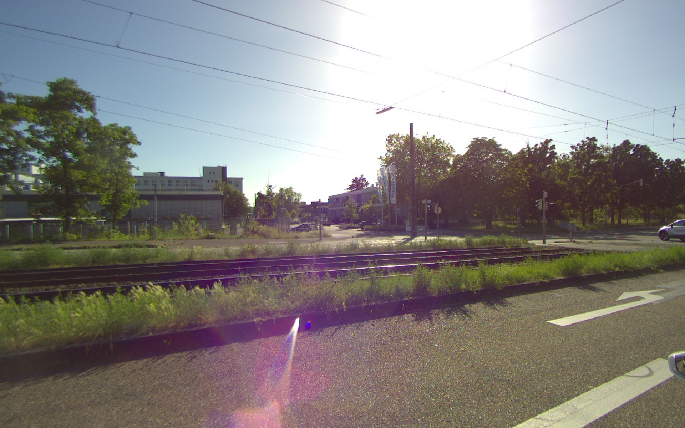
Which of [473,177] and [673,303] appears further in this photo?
[473,177]

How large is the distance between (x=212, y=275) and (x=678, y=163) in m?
95.8

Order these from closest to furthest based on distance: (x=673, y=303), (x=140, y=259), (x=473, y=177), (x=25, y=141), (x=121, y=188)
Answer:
1. (x=673, y=303)
2. (x=140, y=259)
3. (x=25, y=141)
4. (x=121, y=188)
5. (x=473, y=177)

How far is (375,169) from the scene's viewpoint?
61029 mm

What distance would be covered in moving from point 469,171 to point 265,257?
4301 cm

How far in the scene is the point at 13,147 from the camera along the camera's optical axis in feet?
64.2

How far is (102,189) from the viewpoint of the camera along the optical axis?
77.9ft

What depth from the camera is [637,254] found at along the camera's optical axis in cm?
1090

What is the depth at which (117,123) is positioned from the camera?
25156 millimetres

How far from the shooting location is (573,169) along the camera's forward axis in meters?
52.8

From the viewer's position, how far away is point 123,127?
81.1ft

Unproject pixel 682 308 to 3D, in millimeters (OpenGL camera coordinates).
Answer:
(5573, -1462, -5797)

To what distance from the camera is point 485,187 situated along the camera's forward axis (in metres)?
45.0

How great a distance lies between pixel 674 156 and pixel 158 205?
95986 millimetres

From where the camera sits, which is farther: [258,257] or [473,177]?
[473,177]

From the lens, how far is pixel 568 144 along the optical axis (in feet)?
183

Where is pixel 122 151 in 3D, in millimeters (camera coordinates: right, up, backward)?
(-15461, 4337, -24410)

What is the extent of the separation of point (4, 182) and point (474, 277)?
24.6 meters

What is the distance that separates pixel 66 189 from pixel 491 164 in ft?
150

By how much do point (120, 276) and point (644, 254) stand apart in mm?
15181

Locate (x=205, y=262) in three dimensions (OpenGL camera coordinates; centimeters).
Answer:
(-426, -134, -1073)

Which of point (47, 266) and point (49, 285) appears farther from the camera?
point (47, 266)

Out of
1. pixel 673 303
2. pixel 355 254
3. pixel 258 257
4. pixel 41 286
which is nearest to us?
pixel 673 303
